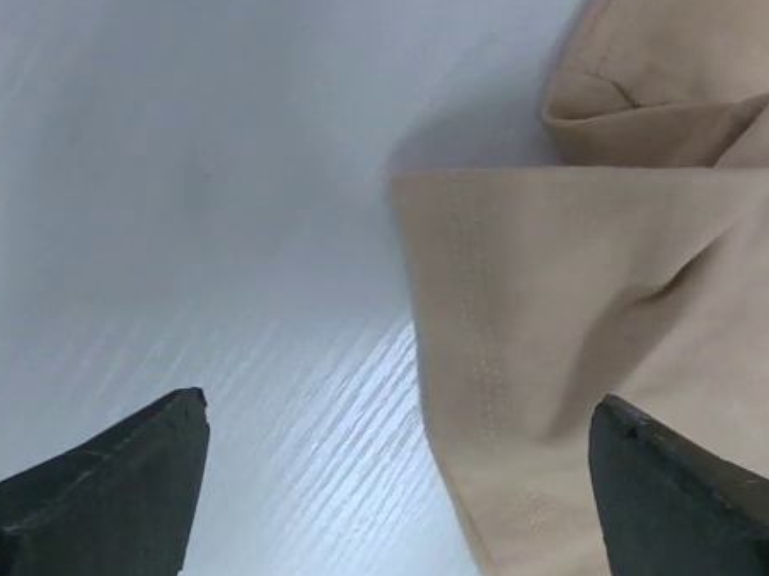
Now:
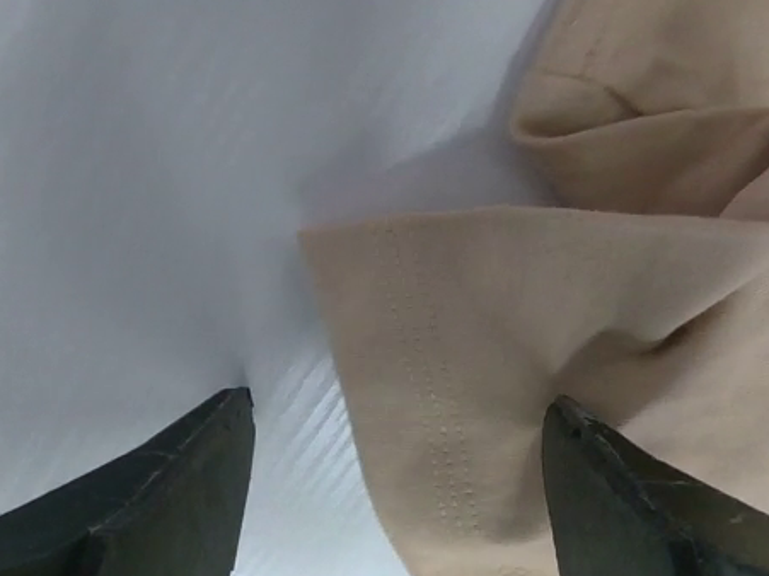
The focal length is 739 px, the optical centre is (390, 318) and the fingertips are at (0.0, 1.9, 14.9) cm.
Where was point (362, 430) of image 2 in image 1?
[424, 356]
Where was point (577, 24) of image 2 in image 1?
[594, 35]
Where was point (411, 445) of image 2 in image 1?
[460, 375]
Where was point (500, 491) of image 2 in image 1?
[532, 426]
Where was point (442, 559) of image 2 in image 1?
[479, 483]
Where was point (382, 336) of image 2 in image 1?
[445, 274]
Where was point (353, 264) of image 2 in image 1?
[429, 209]
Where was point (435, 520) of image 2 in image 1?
[476, 447]
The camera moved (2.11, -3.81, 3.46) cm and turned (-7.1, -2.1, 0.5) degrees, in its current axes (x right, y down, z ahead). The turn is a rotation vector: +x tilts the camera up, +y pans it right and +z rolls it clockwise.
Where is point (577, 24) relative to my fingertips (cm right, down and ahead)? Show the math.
Same point in image 1: (594, 35)
Lens distortion: small
With the camera's turn undone = (594, 35) rotated by (7.1, 2.1, -0.5) degrees = (633, -82)
Shift in y = -82 - 24 = -106 px
Pixels from centre = -82 - 318 = -400 px
Depth = (focal length · move down - pixels from centre · move ahead) / shift = (739 · (-3.81) - (-400) · 3.46) / (-106) = (-2815.59 - (-1384)) / (-106) = -1431.59 / (-106) = 13.5 cm
Right of the camera = (x - centre x) · depth / focal length = (577 - 390) · 13.5 / 739 = 3.4 cm
Down from the camera = (y - centre y) · depth / focal length = (24 - 318) · 13.5 / 739 = -5.4 cm
From the fingertips = (right, down, depth) - fingertips = (3.4, -5.4, 13.5) - (0.0, 1.9, 14.9) = (3.4, -7.3, -1.4) cm
Between the fingers? no
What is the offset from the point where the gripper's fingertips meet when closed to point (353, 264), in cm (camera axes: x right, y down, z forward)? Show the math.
Same point in image 1: (429, 209)
Lens distortion: small
With the camera's turn undone = (429, 209) rotated by (7.1, 2.1, -0.5) degrees = (456, 112)
Shift in y = 112 - 264 = -152 px
Pixels from centre = 112 - 318 = -206 px
Depth = (focal length · move down - pixels from centre · move ahead) / shift = (739 · (-3.81) - (-206) · 3.46) / (-152) = (-2815.59 - (-712.76)) / (-152) = -2102.83 / (-152) = 13.8 cm
Right of the camera = (x - centre x) · depth / focal length = (353 - 390) · 13.8 / 739 = -0.7 cm
Down from the camera = (y - centre y) · depth / focal length = (264 - 318) · 13.8 / 739 = -1.0 cm
From the fingertips = (right, down, depth) - fingertips = (-0.7, -1.0, 13.8) - (0.0, 1.9, 14.9) = (-0.7, -2.9, -1.1) cm
Between the fingers? no
